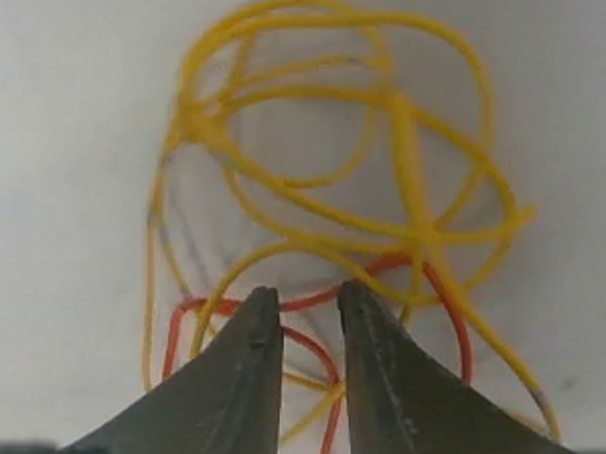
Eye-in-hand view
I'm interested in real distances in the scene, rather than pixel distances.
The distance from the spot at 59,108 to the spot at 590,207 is 10.5 centimeters.
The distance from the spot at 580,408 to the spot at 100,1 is 11.6 centimeters.
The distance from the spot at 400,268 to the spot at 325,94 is 3.4 centimeters.
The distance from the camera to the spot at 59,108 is 16.2 centimeters.
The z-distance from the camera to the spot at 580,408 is 14.1 centimeters.
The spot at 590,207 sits 12.7 centimeters from the camera.
